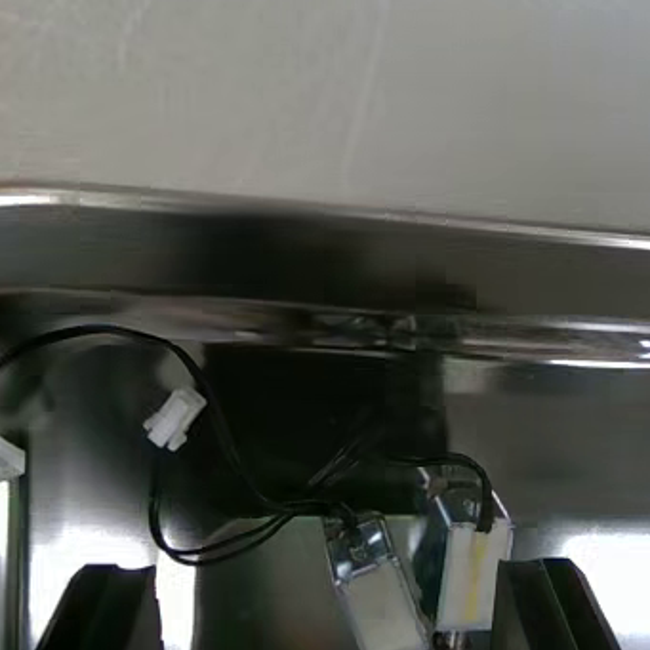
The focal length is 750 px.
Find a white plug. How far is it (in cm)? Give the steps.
Location: (172, 426)
Edge pixels: (154, 444), (199, 395)
Apparent size = sqrt((199 - 154)^2 + (444 - 395)^2) = 67 px
Real size ≈ 1.1 cm
Distance from the camera = focal length * real size / apparent size = 750 * 1.1 / 67 = 12.3 cm
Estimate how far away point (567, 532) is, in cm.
13.6
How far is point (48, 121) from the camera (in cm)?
10.9
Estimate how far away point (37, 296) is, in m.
0.09
